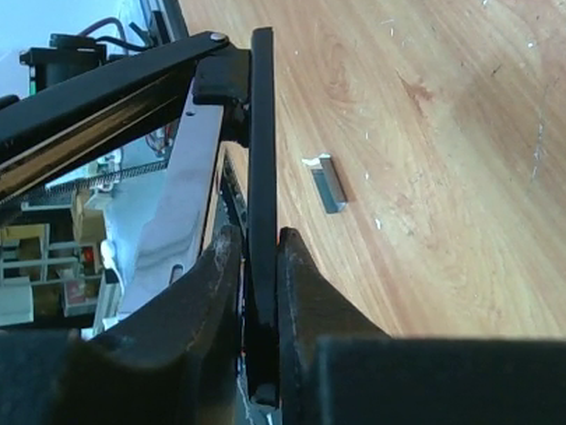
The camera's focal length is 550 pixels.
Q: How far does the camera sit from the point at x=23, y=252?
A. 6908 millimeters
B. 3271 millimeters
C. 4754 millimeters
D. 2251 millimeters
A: C
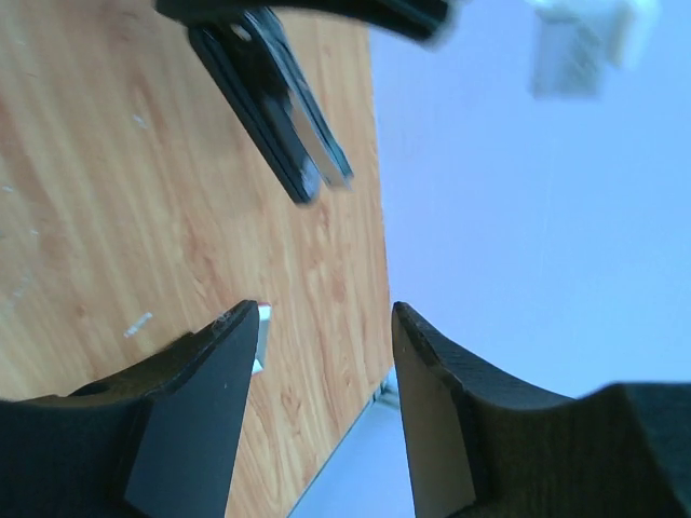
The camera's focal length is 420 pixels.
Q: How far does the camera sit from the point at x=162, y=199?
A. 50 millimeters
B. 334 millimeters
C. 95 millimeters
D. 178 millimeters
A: B
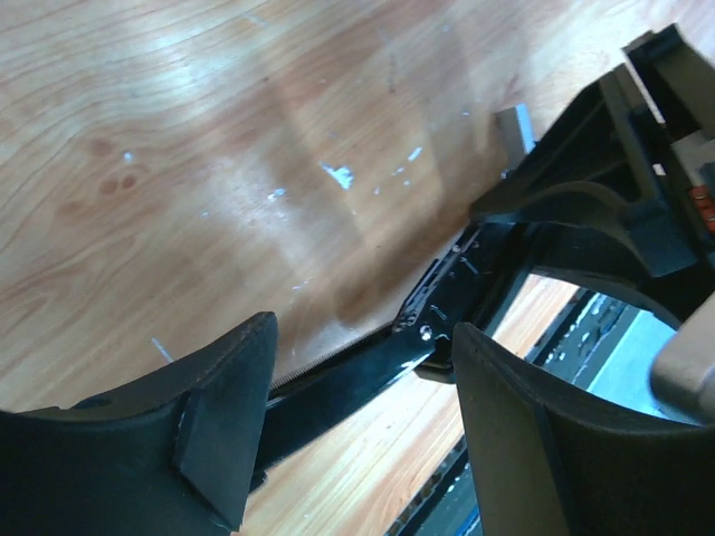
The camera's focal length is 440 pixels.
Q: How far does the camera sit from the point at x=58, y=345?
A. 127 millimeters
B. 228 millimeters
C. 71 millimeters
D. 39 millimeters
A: A
